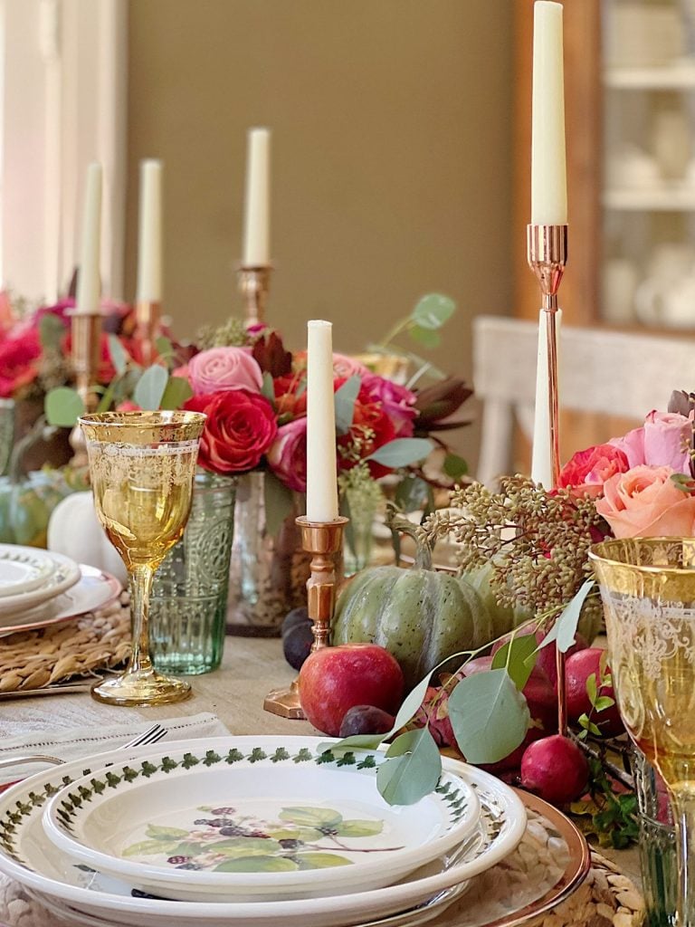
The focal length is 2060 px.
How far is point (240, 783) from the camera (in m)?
1.156
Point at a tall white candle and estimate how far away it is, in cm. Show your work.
Location: (319, 425)
Edges: (318, 320), (321, 520)
Size in pixels = √((321 - 318)² + (520 - 320)²) = 200 px
Physical size ≈ 13.1 cm
Distance from the camera = focal length · physical size / size in pixels = 2060 · 13.1 / 200 = 134.9 cm
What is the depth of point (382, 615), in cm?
137.5
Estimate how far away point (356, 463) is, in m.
1.609
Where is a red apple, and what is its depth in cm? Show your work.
Location: (348, 683)
Edges: (299, 698), (400, 668)
Size in pixels = √((400 - 299)² + (698 - 668)²) = 105 px
Physical size ≈ 6.5 cm
Distance from the camera = focal length · physical size / size in pixels = 2060 · 6.5 / 105 = 127.5 cm
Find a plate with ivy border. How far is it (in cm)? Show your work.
Location: (255, 822)
Edges: (43, 822), (473, 826)
Size in pixels = √((473 - 43)² + (826 - 822)²) = 430 px
Physical size ≈ 23.0 cm
Distance from the camera = focal length · physical size / size in pixels = 2060 · 23.0 / 430 = 110.2 cm
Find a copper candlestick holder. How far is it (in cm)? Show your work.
Location: (548, 288)
Edges: (545, 225), (564, 733)
Size in pixels = √((564 - 545)² + (733 - 225)²) = 508 px
Physical size ≈ 30.6 cm
Distance from the camera = focal length · physical size / size in pixels = 2060 · 30.6 / 508 = 124.1 cm
